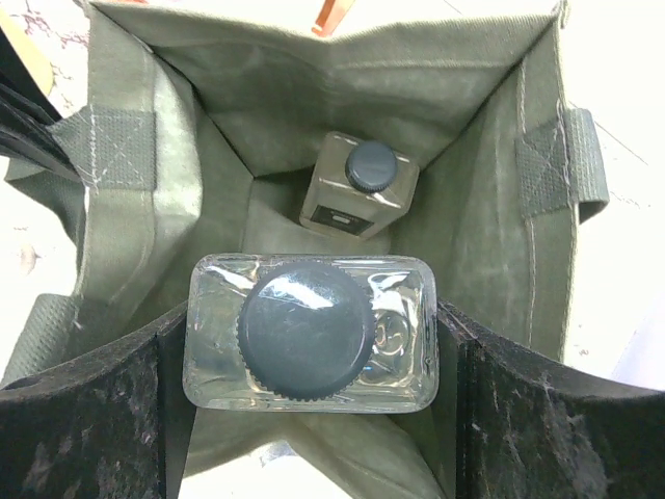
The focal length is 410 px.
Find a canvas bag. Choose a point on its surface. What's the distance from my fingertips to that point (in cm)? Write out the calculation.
Where the fingertips would meet: at (315, 301), depth ≈ 14.9 cm
Canvas bag: at (190, 148), depth ≈ 22.2 cm
Ahead = object depth - fingertip depth = 22.2 - 14.9 = 7.3 cm
Right of the fingertips ≈ -7.2 cm
Down from the fingertips ≈ -7.5 cm
Distance = √(ahead² + right² + down²) = √(7.3² + (-7.2)² + (-7.5)²) = 12.7 cm
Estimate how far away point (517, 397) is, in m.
0.071
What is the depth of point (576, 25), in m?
0.458
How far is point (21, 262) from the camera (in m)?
0.393
